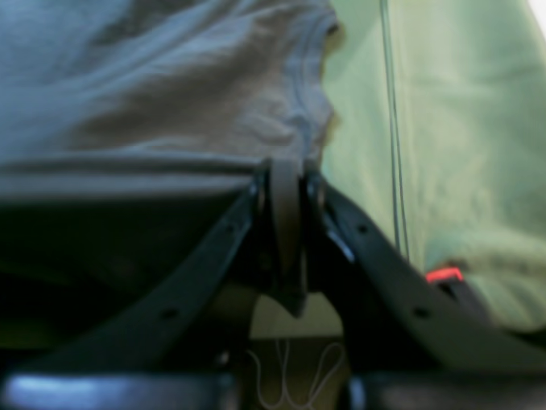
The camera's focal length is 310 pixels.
Does the surface at (x=487, y=26) appear deeper in the image than the surface at (x=212, y=306)?
Yes
Which object lies further away from the lens, the surface at (x=421, y=300) or the surface at (x=432, y=32)?
surface at (x=432, y=32)
whats closer to the camera the surface at (x=453, y=75) or the surface at (x=503, y=250)
surface at (x=503, y=250)
the depth at the surface at (x=439, y=182) in cm? A rough figure will do. Just the number.
27
